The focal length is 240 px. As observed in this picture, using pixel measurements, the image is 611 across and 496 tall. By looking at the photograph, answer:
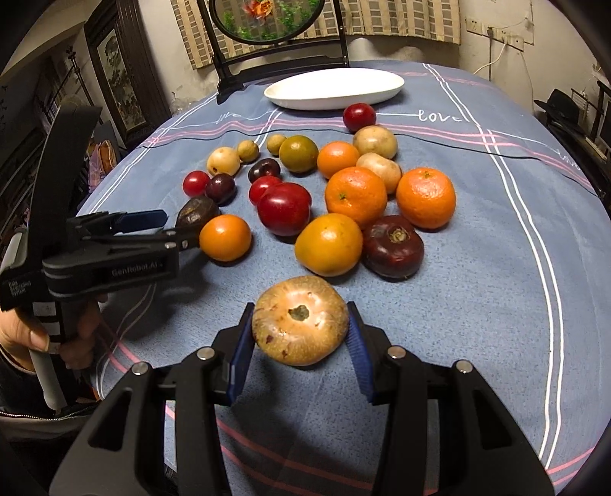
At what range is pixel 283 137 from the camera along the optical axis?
0.248m

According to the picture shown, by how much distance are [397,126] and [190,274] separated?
0.289 m

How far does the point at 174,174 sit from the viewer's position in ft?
0.946

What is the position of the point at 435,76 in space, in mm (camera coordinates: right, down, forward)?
(313, -408, 371)

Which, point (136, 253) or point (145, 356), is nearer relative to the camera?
point (136, 253)

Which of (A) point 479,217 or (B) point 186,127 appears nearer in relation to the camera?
(A) point 479,217

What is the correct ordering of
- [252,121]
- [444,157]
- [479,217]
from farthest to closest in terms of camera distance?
1. [252,121]
2. [444,157]
3. [479,217]

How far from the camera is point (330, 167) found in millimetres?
193

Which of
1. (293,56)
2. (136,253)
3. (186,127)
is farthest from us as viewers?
(293,56)

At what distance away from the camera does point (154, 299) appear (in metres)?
0.158

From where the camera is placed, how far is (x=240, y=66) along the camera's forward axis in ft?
3.380

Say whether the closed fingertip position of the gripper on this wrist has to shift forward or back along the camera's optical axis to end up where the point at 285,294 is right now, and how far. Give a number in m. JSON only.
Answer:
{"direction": "back", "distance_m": 0.022}

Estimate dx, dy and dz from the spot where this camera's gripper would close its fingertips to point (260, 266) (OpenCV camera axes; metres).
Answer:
(-0.031, -0.025, 0.034)

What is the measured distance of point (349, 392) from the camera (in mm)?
101

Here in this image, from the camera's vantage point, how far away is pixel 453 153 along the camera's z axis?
20.5 centimetres

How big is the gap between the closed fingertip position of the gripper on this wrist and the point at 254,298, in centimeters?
3.7

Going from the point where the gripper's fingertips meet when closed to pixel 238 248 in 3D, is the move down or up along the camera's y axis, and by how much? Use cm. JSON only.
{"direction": "up", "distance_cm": 3.7}

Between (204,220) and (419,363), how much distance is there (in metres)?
0.181

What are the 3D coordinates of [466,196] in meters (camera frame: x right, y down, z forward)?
(0.144, -0.046, 0.166)

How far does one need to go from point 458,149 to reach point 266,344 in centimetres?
27.4

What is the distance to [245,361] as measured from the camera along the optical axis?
86 millimetres

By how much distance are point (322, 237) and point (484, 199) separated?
160 millimetres

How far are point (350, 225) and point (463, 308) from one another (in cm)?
8.8

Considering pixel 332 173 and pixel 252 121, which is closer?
pixel 332 173

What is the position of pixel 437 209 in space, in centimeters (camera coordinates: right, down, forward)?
(9.0, -2.7, 13.6)

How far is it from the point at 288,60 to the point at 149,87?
128.9cm

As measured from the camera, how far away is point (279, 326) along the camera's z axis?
0.097m
